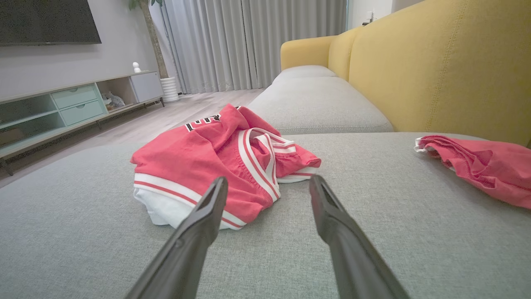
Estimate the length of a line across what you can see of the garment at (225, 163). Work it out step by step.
True size: about 19.9 cm
Opposite edges: (150, 218), (274, 128)
Size in the image = sqrt((274 - 150)^2 + (218 - 128)^2) = 153 px
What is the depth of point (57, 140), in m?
1.99
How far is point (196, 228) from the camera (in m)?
0.08
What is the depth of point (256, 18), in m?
3.23
